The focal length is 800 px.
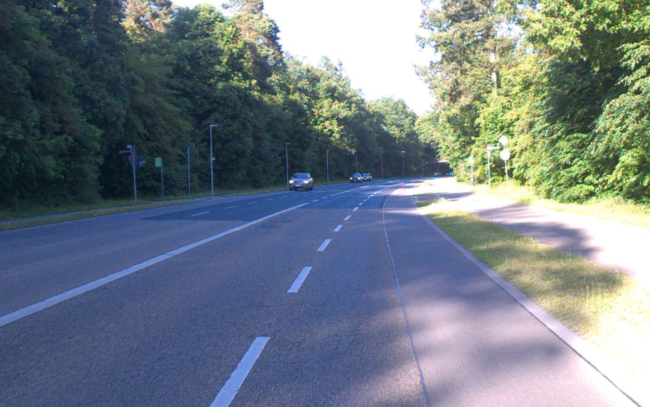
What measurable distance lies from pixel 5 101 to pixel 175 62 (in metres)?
31.9

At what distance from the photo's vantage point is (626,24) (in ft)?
88.5

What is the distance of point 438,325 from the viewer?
339 inches

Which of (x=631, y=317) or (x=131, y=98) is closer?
(x=631, y=317)

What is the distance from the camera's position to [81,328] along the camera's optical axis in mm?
8381

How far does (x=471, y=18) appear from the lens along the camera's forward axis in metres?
72.2

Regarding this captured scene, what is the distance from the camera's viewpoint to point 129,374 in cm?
643

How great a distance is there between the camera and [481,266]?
569 inches

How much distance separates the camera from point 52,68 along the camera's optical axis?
36.9m

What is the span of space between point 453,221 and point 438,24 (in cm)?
4488

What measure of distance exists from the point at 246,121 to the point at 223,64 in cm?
531

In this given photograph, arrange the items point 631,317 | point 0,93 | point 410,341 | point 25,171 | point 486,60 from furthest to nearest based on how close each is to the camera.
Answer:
point 486,60 > point 25,171 > point 0,93 > point 631,317 > point 410,341

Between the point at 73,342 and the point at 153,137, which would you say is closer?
the point at 73,342

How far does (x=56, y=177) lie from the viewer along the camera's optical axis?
122 feet

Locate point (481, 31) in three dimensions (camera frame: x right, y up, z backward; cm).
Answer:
(1429, 1496, -7168)

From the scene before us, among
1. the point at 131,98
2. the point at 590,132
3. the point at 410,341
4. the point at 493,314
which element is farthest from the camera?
the point at 131,98

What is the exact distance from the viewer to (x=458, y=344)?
750 centimetres

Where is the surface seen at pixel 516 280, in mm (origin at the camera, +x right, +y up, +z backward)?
(2920, -1122, -12038)

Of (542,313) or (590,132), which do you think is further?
(590,132)

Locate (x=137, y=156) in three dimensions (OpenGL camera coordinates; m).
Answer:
(-13.28, 3.19, -57.50)

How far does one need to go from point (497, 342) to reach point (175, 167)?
5474cm

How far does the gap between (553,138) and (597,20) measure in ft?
41.5

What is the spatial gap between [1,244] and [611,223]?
16540 mm
